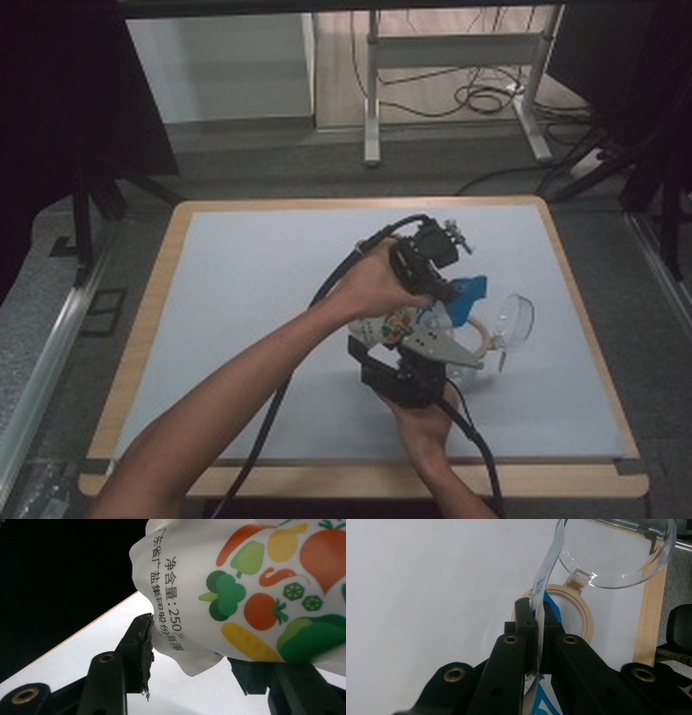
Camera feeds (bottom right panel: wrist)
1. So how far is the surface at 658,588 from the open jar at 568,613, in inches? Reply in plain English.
My estimate is 8.5 inches.
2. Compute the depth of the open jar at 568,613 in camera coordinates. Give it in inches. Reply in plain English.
7.6 inches, roughly.
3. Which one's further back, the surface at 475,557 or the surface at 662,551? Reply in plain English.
That's the surface at 475,557.
